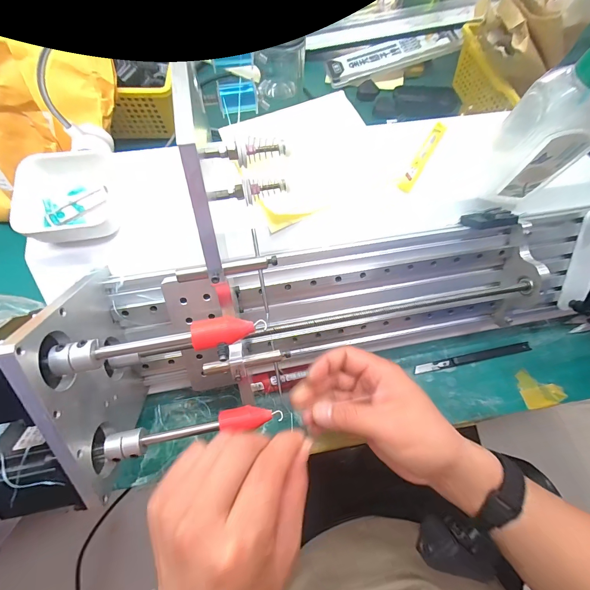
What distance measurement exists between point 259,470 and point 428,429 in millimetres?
141

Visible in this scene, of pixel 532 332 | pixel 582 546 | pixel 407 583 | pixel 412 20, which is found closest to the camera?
pixel 582 546

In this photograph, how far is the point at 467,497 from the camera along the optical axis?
0.262m

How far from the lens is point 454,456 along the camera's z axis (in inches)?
9.89

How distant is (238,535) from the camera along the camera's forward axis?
16.6cm

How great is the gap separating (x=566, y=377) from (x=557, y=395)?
0.093 ft

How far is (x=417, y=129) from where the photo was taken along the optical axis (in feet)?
1.131

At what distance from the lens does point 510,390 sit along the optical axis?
0.380m

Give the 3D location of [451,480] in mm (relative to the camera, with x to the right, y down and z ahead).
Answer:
(128, 153, 260)

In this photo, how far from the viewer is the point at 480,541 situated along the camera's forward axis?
0.250 m

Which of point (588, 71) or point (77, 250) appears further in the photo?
point (77, 250)

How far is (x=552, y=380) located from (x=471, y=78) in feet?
1.661

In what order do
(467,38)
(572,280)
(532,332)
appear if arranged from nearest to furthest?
(572,280) < (532,332) < (467,38)

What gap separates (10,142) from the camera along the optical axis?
35.5 cm

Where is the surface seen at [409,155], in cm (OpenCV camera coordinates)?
(11.9, -14.6, 33.0)

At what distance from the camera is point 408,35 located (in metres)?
0.585

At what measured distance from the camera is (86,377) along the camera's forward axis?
23.2cm

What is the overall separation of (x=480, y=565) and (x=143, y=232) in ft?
1.330

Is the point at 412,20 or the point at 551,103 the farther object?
the point at 412,20

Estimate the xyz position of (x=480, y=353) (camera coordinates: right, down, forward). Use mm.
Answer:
(230, 73, 393)

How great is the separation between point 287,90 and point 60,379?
0.479 m

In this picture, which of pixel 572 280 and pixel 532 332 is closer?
pixel 572 280
